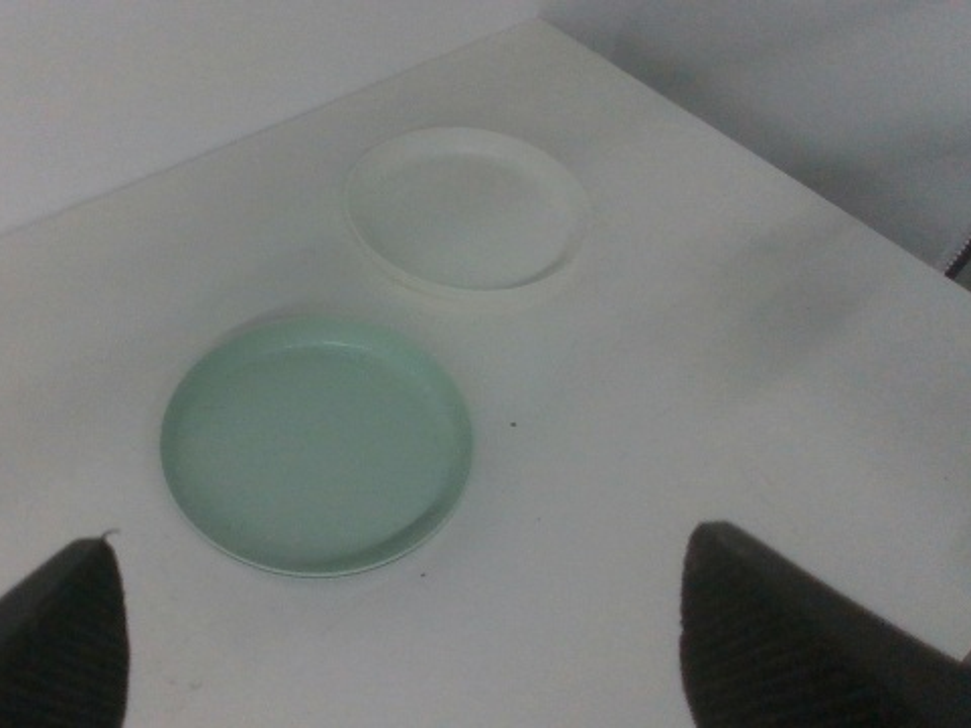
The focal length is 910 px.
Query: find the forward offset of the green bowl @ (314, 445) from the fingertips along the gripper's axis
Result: Approx. 0.398 m.
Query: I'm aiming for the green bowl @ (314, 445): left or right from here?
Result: Easy: left.
